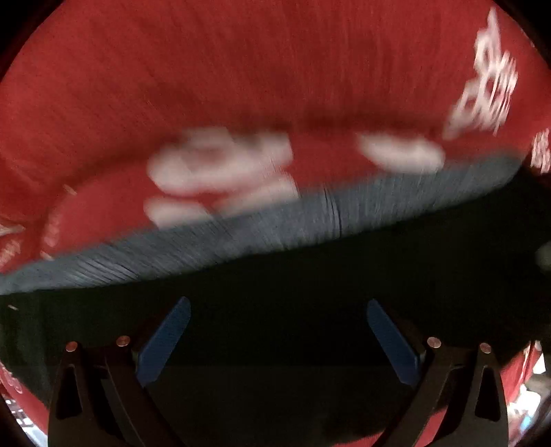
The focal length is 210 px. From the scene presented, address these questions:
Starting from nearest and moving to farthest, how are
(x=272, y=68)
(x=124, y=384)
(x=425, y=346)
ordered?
(x=124, y=384) → (x=425, y=346) → (x=272, y=68)

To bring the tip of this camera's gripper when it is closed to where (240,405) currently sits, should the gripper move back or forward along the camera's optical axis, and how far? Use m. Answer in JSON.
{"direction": "back", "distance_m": 0.027}

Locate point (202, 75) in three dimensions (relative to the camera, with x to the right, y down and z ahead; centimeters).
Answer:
(-4.2, -8.8, 8.9)

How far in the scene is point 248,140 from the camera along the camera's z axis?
0.509ft

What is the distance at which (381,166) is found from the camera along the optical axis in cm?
16.4

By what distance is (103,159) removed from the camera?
134 mm

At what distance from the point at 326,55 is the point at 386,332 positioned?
15.3 cm

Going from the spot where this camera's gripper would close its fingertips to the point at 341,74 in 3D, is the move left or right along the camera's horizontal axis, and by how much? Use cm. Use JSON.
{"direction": "right", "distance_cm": 3.9}

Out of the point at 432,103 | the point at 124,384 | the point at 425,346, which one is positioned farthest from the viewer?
the point at 432,103

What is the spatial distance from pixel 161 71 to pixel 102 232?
153 mm

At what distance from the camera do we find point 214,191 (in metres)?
0.157

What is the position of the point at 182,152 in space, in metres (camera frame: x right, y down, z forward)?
(-0.081, -0.070, 0.161)

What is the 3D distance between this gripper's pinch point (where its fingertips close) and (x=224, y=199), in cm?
7.6

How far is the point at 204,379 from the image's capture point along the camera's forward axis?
0.110m

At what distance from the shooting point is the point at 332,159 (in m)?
0.162

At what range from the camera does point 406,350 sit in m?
0.071

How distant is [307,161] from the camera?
161 millimetres

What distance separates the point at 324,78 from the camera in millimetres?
101

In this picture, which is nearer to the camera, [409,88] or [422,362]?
[422,362]

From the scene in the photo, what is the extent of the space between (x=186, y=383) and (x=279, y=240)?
11.8 centimetres

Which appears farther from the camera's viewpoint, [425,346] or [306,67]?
[306,67]

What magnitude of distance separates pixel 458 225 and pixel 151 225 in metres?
0.274

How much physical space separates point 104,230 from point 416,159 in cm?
31.0

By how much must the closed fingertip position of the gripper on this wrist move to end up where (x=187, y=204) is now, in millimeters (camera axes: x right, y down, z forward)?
(-70, -58, 25)

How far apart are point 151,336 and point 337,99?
17.0 cm

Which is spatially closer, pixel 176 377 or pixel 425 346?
pixel 425 346

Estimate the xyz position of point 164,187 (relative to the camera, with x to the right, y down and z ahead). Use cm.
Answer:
(-9.7, -4.0, 16.2)
